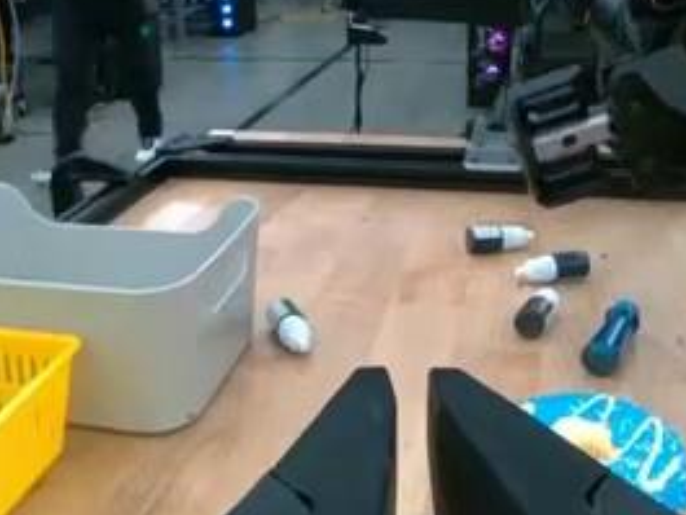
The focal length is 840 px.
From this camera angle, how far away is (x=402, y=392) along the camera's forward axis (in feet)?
1.446

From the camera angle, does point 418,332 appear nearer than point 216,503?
No

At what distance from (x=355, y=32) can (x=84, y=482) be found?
106.4 cm

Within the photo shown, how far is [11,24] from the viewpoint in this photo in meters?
4.436

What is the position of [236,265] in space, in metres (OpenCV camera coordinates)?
(-0.057, 0.004, 0.445)

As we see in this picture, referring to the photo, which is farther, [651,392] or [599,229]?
[599,229]

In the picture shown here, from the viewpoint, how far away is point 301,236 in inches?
25.56

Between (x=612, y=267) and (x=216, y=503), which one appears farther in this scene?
(x=612, y=267)

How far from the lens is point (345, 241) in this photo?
63.6 cm

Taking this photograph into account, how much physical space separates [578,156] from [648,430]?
0.395ft

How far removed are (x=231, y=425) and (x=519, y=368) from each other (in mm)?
159

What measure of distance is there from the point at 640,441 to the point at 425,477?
0.304 ft

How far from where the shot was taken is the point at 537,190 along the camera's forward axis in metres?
0.375

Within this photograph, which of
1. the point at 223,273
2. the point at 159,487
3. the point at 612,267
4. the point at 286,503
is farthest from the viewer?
the point at 612,267

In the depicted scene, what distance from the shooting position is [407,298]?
543mm

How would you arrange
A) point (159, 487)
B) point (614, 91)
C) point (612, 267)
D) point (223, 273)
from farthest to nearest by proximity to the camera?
point (612, 267), point (223, 273), point (159, 487), point (614, 91)

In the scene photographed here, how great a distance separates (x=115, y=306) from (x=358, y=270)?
0.244 metres

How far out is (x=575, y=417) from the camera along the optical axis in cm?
36.5

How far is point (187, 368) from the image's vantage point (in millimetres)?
402

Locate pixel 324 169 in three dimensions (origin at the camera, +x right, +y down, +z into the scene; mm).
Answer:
(-17, -81, 774)

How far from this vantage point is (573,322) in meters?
0.511

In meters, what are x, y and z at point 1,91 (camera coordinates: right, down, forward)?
(-1.782, -0.862, 4.313)

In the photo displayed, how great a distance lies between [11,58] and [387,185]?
429.5cm
